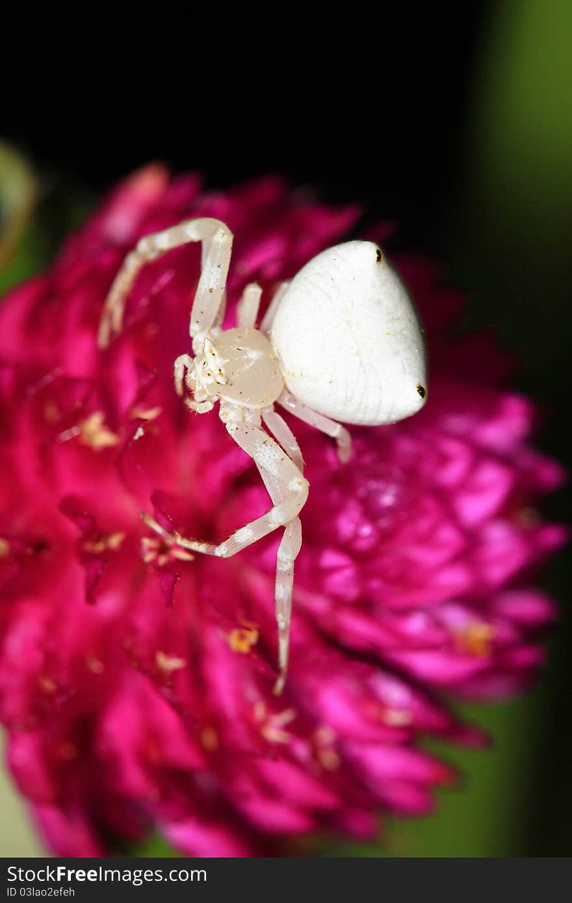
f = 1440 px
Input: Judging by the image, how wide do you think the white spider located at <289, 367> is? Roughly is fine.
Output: 1 centimeter
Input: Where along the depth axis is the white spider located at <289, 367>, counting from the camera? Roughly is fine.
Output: 5 centimeters
